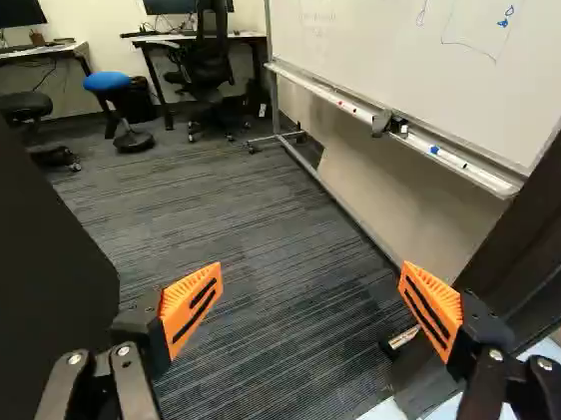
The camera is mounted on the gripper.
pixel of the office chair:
(209, 65)
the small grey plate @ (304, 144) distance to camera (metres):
small grey plate not visible
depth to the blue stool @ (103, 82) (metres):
1.922
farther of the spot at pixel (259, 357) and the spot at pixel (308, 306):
spot at pixel (308, 306)
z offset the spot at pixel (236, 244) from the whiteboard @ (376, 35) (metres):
0.538
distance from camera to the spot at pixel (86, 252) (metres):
0.992
